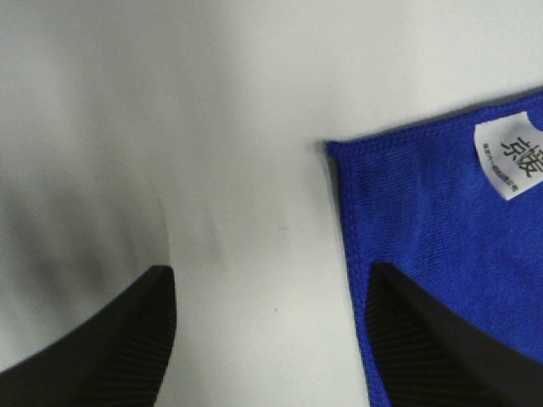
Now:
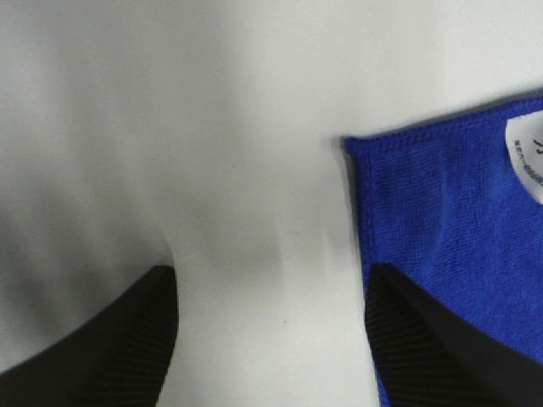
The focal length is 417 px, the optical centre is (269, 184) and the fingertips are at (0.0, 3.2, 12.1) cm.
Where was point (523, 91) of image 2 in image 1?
[489, 99]
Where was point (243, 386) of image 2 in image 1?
[238, 370]
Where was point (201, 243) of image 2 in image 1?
[198, 237]
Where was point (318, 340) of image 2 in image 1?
[307, 327]
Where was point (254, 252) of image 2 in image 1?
[247, 245]
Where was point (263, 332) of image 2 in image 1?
[256, 320]
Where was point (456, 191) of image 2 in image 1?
[431, 189]
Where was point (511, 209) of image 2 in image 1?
[484, 206]
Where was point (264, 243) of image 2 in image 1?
[256, 237]
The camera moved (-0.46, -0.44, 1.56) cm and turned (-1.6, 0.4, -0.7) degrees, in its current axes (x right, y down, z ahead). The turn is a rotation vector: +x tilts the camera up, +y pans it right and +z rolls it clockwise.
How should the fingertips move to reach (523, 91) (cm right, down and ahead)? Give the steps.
Same point in image 1: (489, 99)
Lens distortion: small
Corrected for the turn = (489, 99) rotated by (1.6, -0.4, 0.7) degrees = (488, 90)
Shift in x = 488 - 523 = -35 px
Pixels from centre = 488 - 269 = 219 px
Depth = (focal length * move right - pixels from centre * move ahead) / shift = (417 * (-0.46) - 219 * 1.56) / (-35) = (-191.82 - 341.64) / (-35) = -533.46 / (-35) = 15.2 cm
Right of the camera = (x - centre x) * depth / focal length = (523 - 269) * 15.2 / 417 = 9.3 cm
Down from the camera = (y - centre y) * depth / focal length = (91 - 184) * 15.2 / 417 = -3.4 cm
Offset = (right, down, depth) - fingertips = (9.3, -3.4, 15.2) - (0.0, 3.2, 12.1) = (9.3, -6.6, 3.1) cm
Would the fingertips close on that exact spot? no
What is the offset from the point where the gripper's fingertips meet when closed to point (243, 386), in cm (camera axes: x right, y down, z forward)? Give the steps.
Same point in image 1: (238, 370)
Lens distortion: small
Corrected for the turn = (238, 370) rotated by (1.6, -0.4, 0.7) degrees = (233, 356)
Shift in y = 356 - 386 = -30 px
Pixels from centre = 356 - 184 = 172 px
Depth = (focal length * move down - pixels from centre * move ahead) / shift = (417 * (-0.44) - 172 * 1.56) / (-30) = (-183.48 - 268.32) / (-30) = -451.8 / (-30) = 15.1 cm
Right of the camera = (x - centre x) * depth / focal length = (243 - 269) * 15.1 / 417 = -0.9 cm
Down from the camera = (y - centre y) * depth / focal length = (386 - 184) * 15.1 / 417 = 7.3 cm
Offset = (right, down, depth) - fingertips = (-0.9, 7.3, 15.1) - (0.0, 3.2, 12.1) = (-0.9, 4.1, 3.0) cm
Would the fingertips close on that exact spot? no
